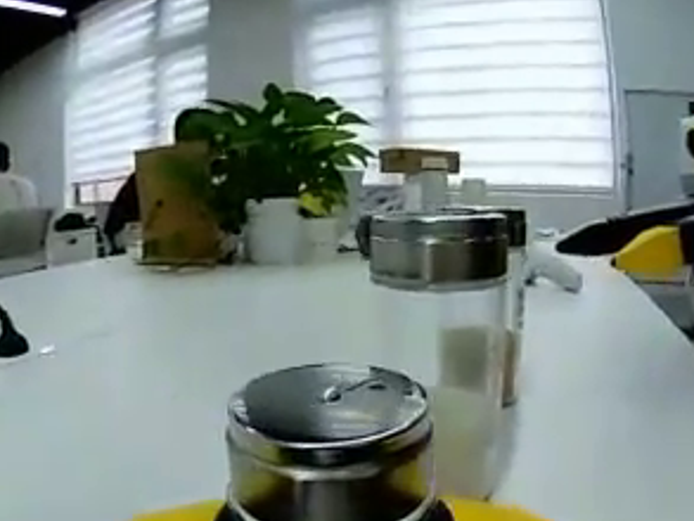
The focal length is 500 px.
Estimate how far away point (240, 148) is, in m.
0.891
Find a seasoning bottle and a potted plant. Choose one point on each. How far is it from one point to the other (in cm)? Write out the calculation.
Seasoning bottle: pixel (330, 491), depth ≈ 8.6 cm
Potted plant: pixel (283, 150), depth ≈ 89.7 cm
Difference across the image ≈ 30.5 cm
Depth difference = 89.7 - 8.6 = 81.1 cm
Total distance = √(difference across the image² + depth difference²) = √(30.5² + 81.1²) = 86.6 cm
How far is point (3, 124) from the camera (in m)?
4.148
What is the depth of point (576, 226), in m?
2.183
